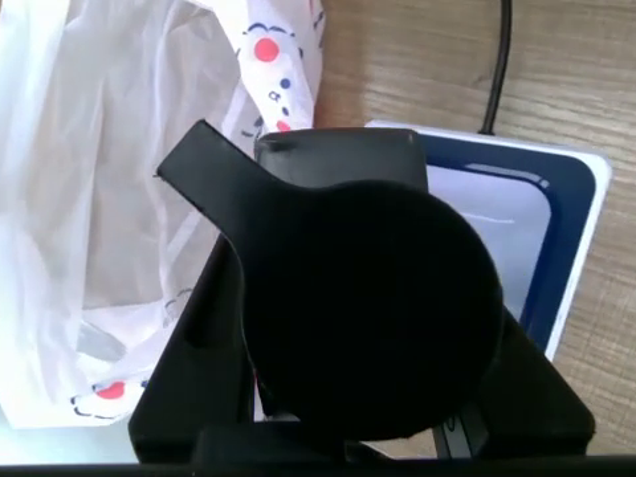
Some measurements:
- The spot at (343, 78) vs the bag at (93, 199): is the first one farther from the camera? Return a boolean.
- False
- From where the camera sits, does the spot at (92, 260) lie nearer than the spot at (504, 184)? Return a boolean.
- False
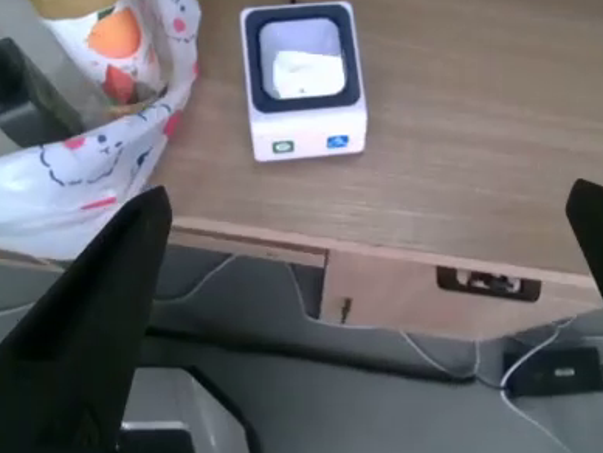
- The bag at (3, 174) vs the scanner at (304, 78): is the first one farther from the camera? Return a boolean.
- False
- From where the camera sits, does the spot at (327, 287) lie nearer than the spot at (58, 227)? Return a boolean.
- False
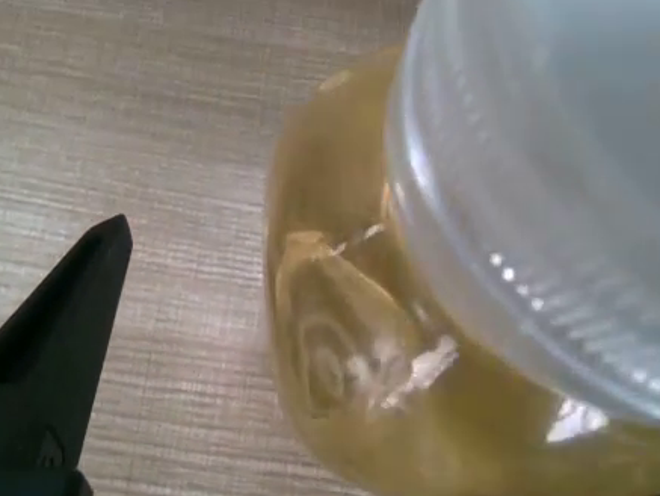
- The spot at (231, 409) vs the spot at (206, 58): is the first one farther from the camera? Return a boolean.
- False
- From where the camera sits, does the spot at (331, 489) lie nearer than the spot at (221, 158)? Return a boolean.
- True
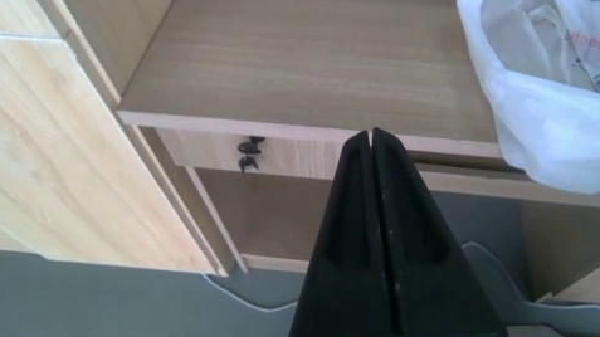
- The spot at (489, 161) vs the spot at (194, 252): is the first one farther from the camera? Return a boolean.
- False
- From where the camera sits, does the spot at (84, 6) lie nearer than the counter at (303, 54)? Return a boolean.
- True
